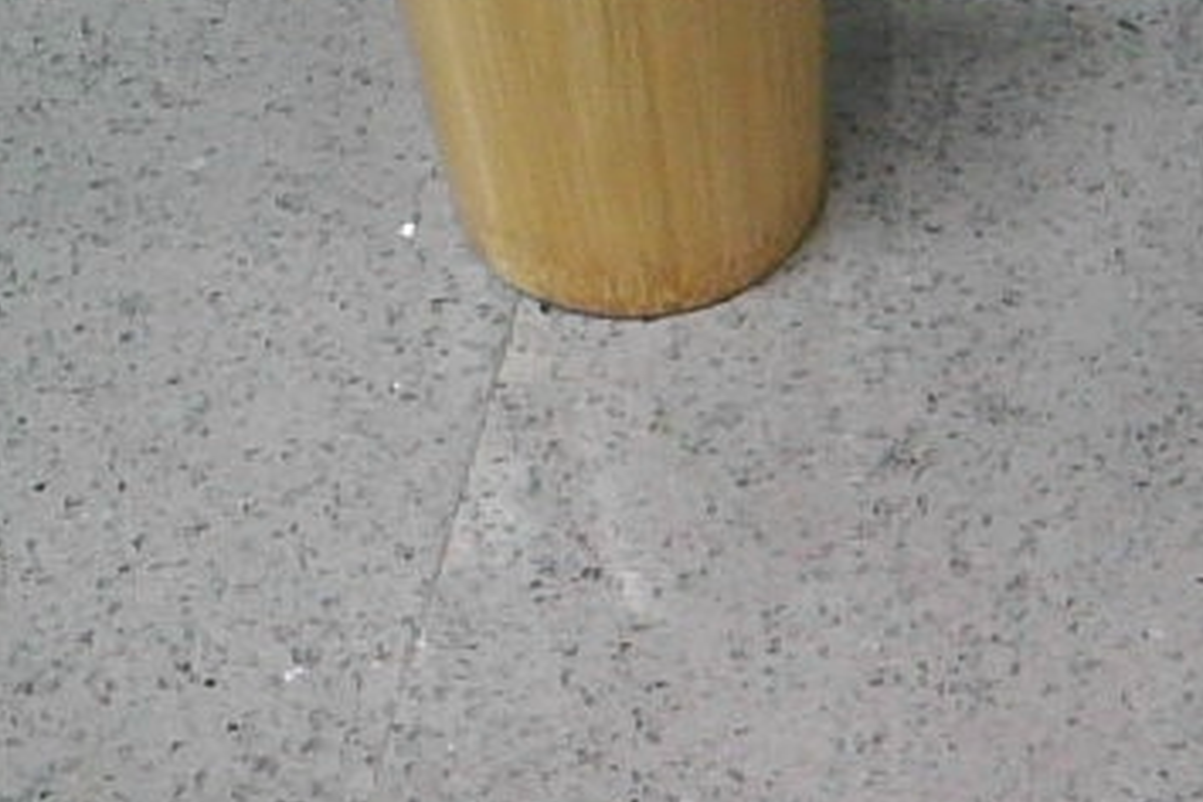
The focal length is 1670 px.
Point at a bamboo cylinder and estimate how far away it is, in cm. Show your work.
Location: (616, 32)
Edges: (420, 53), (824, 47)
Span in the image = √((824 − 420)² + (53 − 47)²) = 404 px
Physical span ≈ 7.4 cm
Depth = focal length × physical span / span in the image = 1670 × 7.4 / 404 = 30.6 cm
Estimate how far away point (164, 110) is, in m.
0.383
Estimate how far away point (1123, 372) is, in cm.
33.9
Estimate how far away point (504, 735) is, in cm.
29.8
